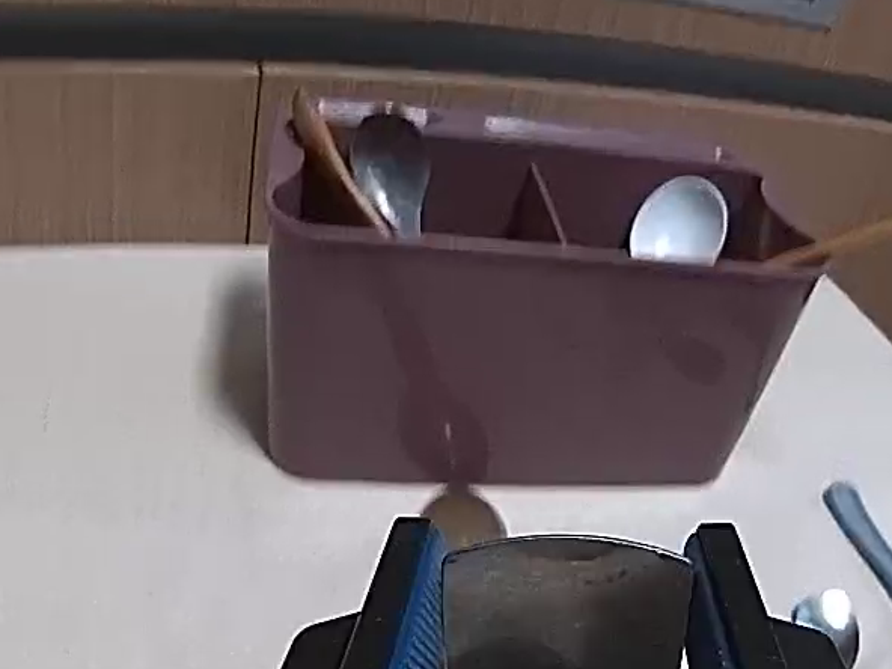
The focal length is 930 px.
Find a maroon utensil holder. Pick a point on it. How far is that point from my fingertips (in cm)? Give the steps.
Where the fingertips would meet: pixel (558, 544), depth ≈ 13.1 cm
Maroon utensil holder: pixel (476, 348), depth ≈ 29.5 cm
Ahead = object depth − fingertip depth = 29.5 − 13.1 = 16.4 cm
Right of the fingertips ≈ -2.6 cm
Down from the fingertips ≈ -2.0 cm
Total distance = √(ahead² + right² + down²) = √(16.4² + (-2.6)² + (-2.0)²) = 16.7 cm
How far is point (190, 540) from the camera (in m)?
0.28
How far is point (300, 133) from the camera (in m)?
0.30
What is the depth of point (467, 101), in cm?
43.1
